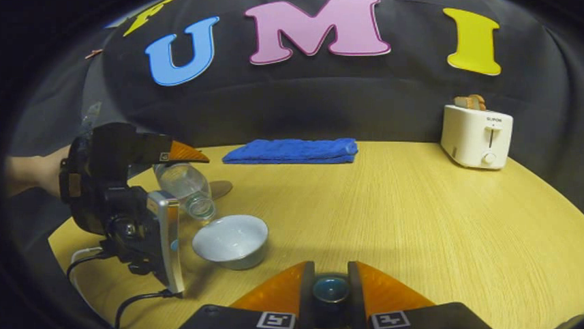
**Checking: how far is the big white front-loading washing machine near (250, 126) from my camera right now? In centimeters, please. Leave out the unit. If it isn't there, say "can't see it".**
can't see it

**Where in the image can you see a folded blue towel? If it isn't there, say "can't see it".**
(290, 151)

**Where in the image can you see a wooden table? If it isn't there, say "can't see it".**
(437, 222)

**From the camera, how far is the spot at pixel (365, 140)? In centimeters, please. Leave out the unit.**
66.2

